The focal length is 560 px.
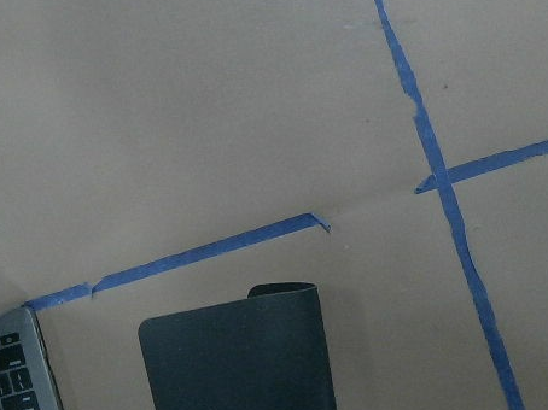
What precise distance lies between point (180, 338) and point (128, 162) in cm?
13.4

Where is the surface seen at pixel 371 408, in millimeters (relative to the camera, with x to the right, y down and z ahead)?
(66, 138, 386)

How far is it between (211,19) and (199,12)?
1.1 cm

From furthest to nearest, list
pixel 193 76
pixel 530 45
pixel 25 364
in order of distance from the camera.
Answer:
1. pixel 25 364
2. pixel 193 76
3. pixel 530 45

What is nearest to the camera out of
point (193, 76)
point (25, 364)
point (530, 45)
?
point (530, 45)

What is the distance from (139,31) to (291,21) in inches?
4.45

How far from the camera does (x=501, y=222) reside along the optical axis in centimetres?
36.5

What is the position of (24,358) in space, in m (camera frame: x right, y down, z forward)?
(-0.191, 0.118, 0.426)

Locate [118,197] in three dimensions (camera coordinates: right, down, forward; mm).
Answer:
(-116, -6, 413)

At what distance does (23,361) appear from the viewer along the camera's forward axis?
427mm

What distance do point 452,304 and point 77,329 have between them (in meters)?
0.27

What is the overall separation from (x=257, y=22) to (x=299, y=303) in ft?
0.65

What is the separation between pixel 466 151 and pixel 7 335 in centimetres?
36.2

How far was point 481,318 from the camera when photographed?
1.215 feet

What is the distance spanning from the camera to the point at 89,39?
411mm

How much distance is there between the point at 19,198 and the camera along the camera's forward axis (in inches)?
16.82

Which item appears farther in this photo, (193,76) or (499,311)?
(193,76)

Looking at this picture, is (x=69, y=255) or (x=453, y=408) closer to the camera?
(x=453, y=408)

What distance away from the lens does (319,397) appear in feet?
1.24

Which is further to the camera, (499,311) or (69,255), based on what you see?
(69,255)

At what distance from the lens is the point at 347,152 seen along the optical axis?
381 mm

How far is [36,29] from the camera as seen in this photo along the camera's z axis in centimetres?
41.8

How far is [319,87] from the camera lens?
1.253 feet
